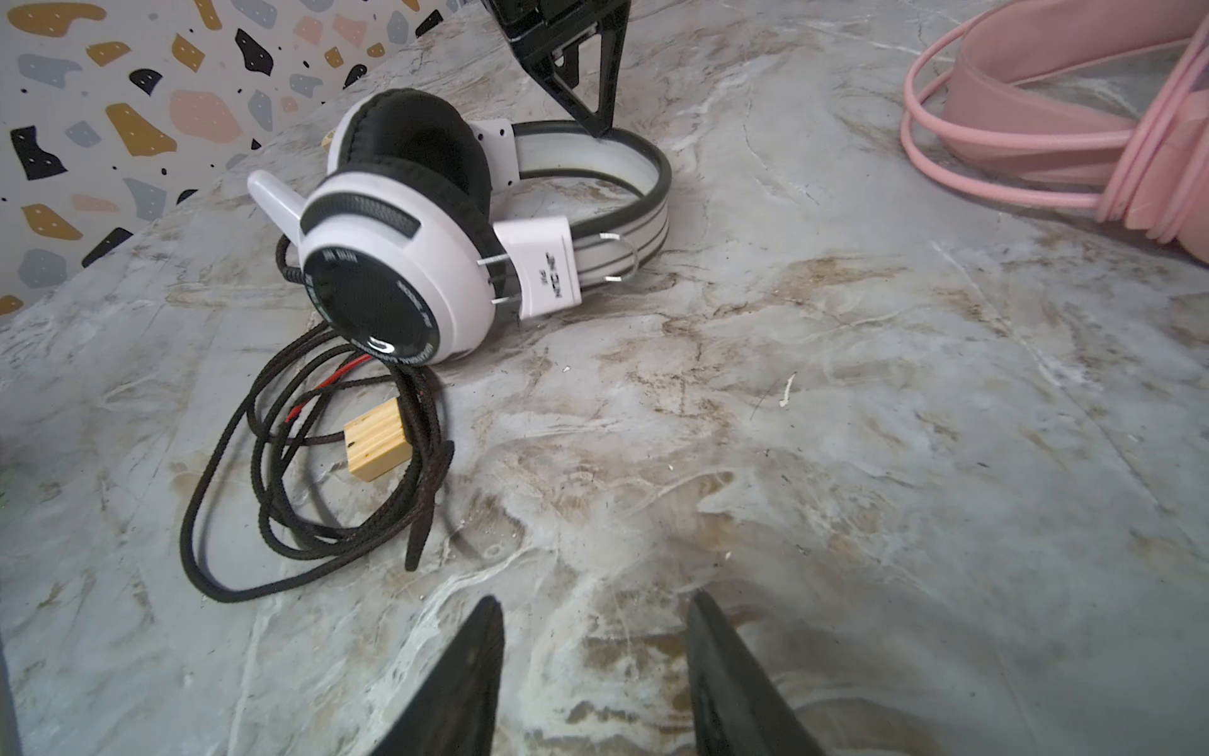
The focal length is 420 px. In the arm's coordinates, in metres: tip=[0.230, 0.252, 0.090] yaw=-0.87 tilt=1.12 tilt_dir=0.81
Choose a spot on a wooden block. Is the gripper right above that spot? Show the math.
Wooden block: pixel (375, 445)
Spot straight below the gripper: (635, 654)
Error right in the image: about -0.125 m
Error up in the image: about 0.086 m
Image right, in the arm's axes = (cos(yaw), sin(yaw)) = (cos(-0.87), sin(-0.87)) = (0.645, -0.764)
Image up, in the arm's axes = (-sin(yaw), cos(yaw)) = (0.764, 0.645)
Move = error right * image right + error up * image up = -0.125 * (0.645, -0.764) + 0.086 * (0.764, 0.645) = (-0.015, 0.151) m
New position = tip + move = (0.230, 0.252) + (-0.015, 0.151) = (0.215, 0.403) m
Length of the move = sqrt((-0.015)^2 + 0.151^2) = 0.152 m
Lined up (within 0.02 m)? 0.152 >= 0.02, so no
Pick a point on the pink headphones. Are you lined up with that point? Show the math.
Pink headphones: pixel (1009, 130)
Spot straight below the gripper: (635, 654)
Error right in the image: about 0.204 m
Error up in the image: about 0.198 m
Image right, in the arm's axes = (cos(yaw), sin(yaw)) = (cos(-0.87), sin(-0.87)) = (0.645, -0.764)
Image up, in the arm's axes = (-sin(yaw), cos(yaw)) = (0.764, 0.645)
Move = error right * image right + error up * image up = 0.204 * (0.645, -0.764) + 0.198 * (0.764, 0.645) = (0.283, -0.028) m
New position = tip + move = (0.230, 0.252) + (0.283, -0.028) = (0.513, 0.224) m
Length of the move = sqrt(0.283^2 + (-0.028)^2) = 0.284 m
Lined up (within 0.02 m)? 0.284 >= 0.02, so no
